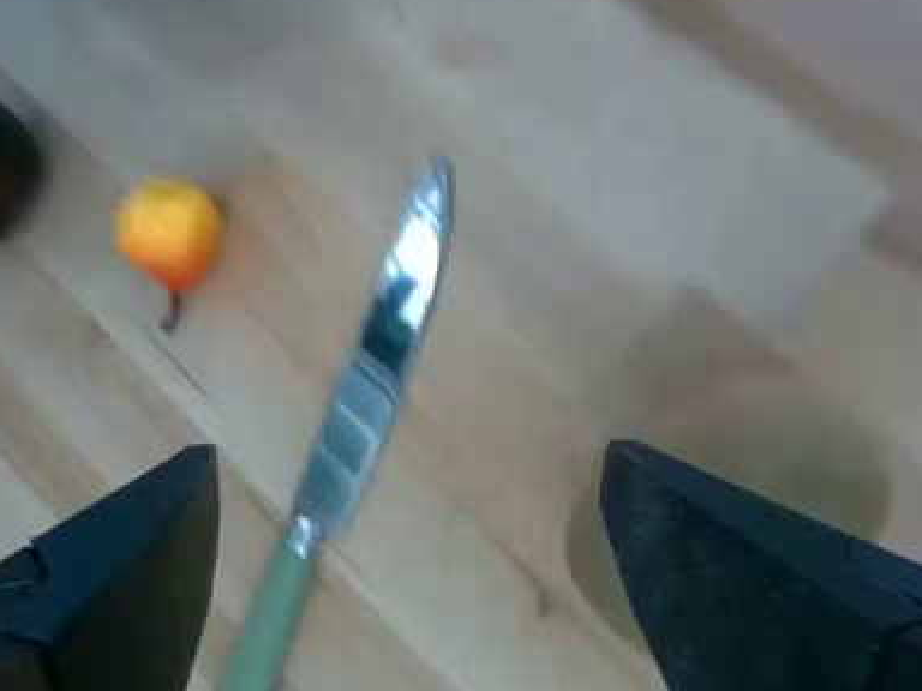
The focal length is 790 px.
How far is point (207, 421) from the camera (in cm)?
26.2
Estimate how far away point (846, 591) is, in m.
0.064
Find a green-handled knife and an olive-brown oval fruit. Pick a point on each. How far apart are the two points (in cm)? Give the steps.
Green-handled knife: at (339, 445), depth ≈ 24.1 cm
Olive-brown oval fruit: at (798, 445), depth ≈ 18.9 cm
Offset in the image plane ≈ 11.3 cm
Depth offset = 24.1 - 18.9 = 5.2 cm
Straight-line distance = sqrt(offset in the image plane^2 + depth offset^2) = sqrt(11.3^2 + 5.2^2) = 12.4 cm
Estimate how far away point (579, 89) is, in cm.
20.1
